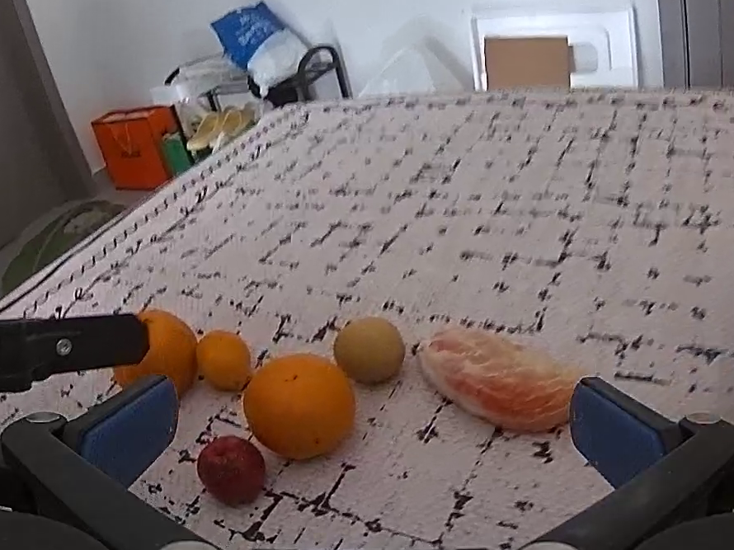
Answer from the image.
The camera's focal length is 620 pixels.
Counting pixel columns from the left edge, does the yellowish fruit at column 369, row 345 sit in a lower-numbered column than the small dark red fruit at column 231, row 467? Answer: No
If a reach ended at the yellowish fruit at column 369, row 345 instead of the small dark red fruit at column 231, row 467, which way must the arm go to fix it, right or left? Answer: Left
